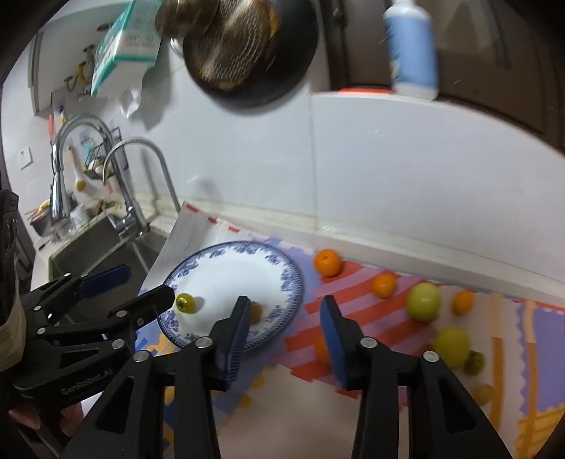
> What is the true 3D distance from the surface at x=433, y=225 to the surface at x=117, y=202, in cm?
112.5 centimeters.
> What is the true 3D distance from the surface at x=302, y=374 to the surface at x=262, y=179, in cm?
29.1 centimeters.
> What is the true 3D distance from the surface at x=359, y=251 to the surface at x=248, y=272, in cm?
17.4 centimeters.
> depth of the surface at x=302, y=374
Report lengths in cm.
20.3 centimeters.
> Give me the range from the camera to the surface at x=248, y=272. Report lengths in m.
0.338 meters.
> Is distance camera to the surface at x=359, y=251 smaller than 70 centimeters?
Yes.
